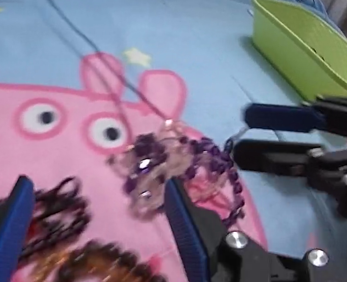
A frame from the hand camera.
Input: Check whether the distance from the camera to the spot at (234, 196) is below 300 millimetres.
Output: yes
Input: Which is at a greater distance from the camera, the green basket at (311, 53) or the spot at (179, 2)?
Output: the spot at (179, 2)
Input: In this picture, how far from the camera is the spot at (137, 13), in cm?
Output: about 29.7 centimetres
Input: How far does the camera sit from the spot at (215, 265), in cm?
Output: about 7.8 centimetres
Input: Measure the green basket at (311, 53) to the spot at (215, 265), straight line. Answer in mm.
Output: about 257 millimetres
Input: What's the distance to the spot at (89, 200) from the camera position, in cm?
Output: about 15.0 centimetres
